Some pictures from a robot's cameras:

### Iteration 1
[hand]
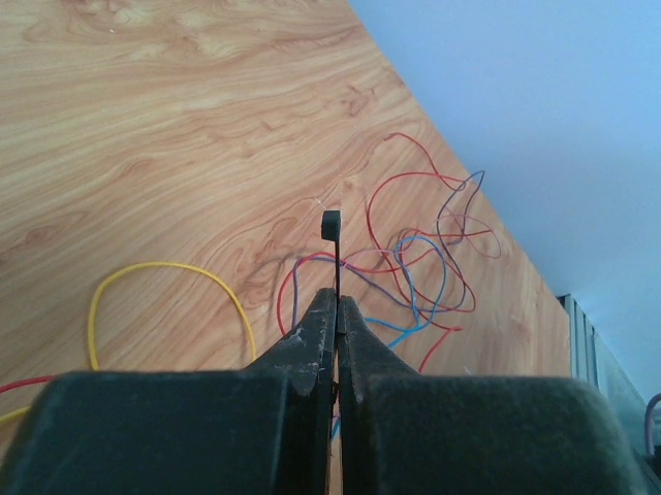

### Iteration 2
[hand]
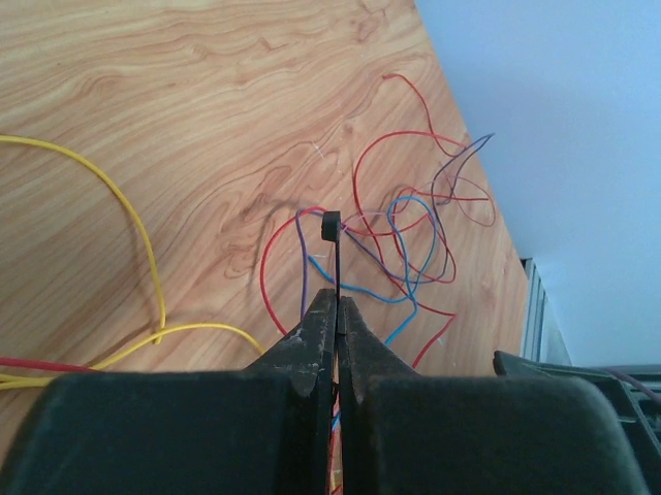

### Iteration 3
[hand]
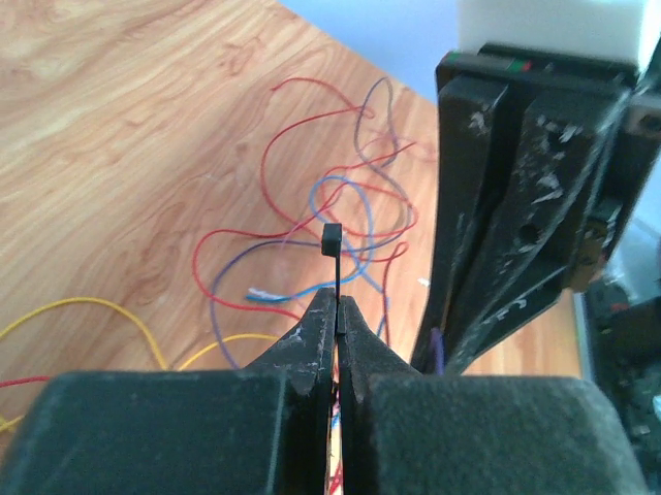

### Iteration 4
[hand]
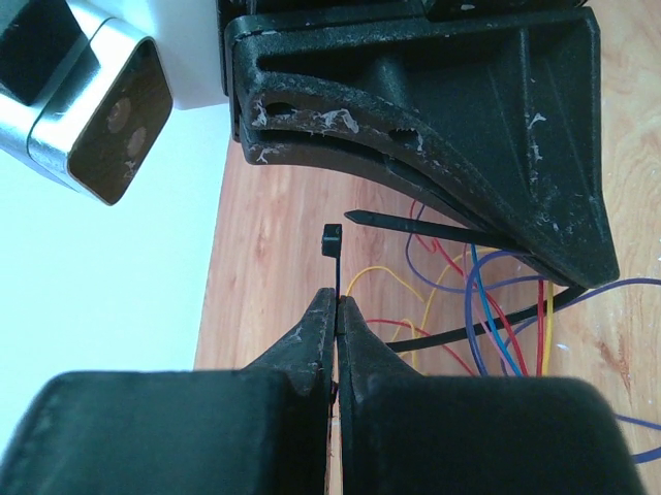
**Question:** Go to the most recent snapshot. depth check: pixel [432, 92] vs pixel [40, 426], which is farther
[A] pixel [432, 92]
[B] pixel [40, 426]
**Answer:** A

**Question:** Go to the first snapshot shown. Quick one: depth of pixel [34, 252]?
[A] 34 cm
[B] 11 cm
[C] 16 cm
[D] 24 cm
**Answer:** C

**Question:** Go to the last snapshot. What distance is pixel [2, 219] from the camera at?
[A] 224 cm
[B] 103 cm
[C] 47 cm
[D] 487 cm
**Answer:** C

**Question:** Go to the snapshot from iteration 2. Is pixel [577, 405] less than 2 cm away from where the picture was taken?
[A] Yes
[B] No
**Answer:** B

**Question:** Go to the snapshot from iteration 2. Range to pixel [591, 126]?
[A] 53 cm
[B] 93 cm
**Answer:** A

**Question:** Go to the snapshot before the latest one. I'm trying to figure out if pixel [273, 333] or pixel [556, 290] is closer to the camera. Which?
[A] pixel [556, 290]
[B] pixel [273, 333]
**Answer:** A

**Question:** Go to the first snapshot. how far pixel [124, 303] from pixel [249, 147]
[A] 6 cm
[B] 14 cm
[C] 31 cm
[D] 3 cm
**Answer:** B

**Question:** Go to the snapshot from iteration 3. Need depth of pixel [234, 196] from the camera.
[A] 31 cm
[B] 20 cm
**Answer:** A

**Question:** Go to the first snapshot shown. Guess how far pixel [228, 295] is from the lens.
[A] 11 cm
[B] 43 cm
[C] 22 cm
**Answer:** C

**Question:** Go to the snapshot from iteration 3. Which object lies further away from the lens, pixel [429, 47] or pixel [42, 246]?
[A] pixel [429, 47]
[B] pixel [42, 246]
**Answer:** A

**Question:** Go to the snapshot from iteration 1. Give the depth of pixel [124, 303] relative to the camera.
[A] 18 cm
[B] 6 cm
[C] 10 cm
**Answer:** A

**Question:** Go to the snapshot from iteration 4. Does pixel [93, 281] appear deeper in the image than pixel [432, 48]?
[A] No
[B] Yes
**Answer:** B

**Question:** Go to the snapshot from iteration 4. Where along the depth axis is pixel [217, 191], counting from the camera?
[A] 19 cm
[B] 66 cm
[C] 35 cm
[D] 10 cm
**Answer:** B

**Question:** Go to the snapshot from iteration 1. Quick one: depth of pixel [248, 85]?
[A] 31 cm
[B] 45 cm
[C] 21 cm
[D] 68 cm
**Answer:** A

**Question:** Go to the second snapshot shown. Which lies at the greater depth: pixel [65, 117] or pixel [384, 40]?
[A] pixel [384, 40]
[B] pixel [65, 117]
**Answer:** A

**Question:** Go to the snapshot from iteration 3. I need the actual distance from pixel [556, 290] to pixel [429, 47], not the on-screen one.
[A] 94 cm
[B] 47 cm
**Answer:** B

